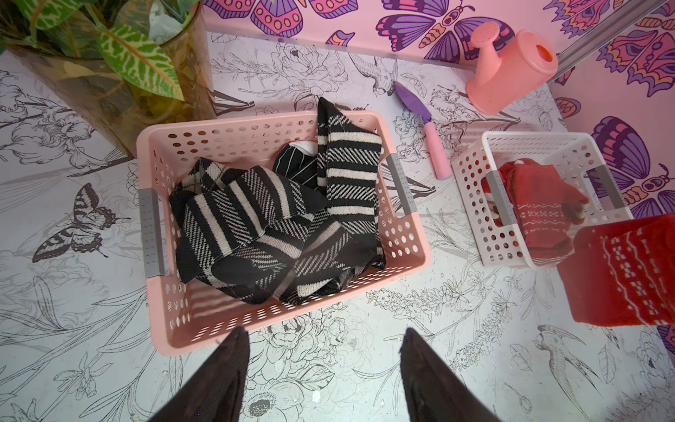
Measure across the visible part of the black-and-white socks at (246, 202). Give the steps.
Actual span ≈ 25.6 cm
Edges: (170, 205), (377, 199)
Span in the image = √((377 - 170)² + (205 - 199)²) = 207 px
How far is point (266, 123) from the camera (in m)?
0.293
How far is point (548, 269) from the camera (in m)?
0.448
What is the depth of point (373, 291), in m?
0.343
